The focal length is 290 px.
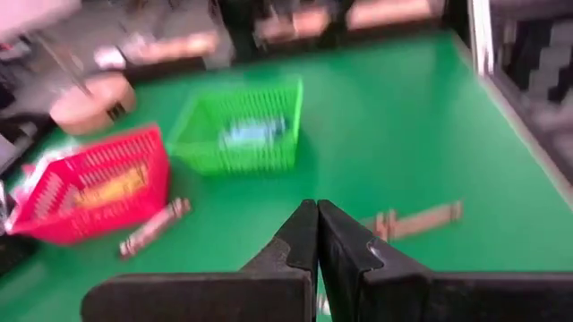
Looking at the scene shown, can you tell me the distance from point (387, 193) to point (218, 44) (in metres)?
0.481

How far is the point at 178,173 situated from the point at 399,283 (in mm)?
367

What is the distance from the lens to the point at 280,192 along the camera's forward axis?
32.2 cm

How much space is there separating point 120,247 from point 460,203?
1.149 feet

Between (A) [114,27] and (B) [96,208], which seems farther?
(A) [114,27]

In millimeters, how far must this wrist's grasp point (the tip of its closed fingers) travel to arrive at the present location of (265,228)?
194

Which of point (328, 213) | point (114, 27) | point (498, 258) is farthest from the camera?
point (114, 27)

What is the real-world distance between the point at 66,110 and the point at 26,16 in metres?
0.164

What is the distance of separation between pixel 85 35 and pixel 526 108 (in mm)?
3535

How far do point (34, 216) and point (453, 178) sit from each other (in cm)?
44.6

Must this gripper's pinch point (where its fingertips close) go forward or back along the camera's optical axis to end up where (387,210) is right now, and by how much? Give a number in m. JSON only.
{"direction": "forward", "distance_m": 0.172}

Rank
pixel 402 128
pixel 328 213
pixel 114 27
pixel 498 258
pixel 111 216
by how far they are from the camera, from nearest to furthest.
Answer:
pixel 328 213, pixel 498 258, pixel 111 216, pixel 402 128, pixel 114 27

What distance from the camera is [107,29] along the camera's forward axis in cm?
279.4

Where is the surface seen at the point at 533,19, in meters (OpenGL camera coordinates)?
(0.350, 0.206, -0.412)

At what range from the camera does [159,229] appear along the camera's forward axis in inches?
12.51

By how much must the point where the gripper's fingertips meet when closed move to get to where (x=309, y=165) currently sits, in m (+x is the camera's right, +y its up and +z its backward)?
(0.014, 0.016, -0.232)

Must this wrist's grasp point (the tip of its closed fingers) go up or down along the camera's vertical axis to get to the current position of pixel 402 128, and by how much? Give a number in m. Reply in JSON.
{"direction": "up", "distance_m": 0.062}

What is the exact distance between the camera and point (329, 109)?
16.01 inches

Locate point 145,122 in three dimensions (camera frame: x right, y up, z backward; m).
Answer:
(-0.232, 0.067, -0.468)

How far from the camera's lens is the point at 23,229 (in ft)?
0.937

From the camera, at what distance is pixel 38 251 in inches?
12.96

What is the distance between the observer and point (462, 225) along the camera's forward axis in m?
0.256

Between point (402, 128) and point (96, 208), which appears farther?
point (402, 128)

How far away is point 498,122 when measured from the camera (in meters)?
0.331

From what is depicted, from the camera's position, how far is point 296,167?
0.343 meters

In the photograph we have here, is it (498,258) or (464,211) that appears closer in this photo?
(498,258)

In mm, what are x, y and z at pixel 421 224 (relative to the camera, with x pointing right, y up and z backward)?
(121, -56, -265)
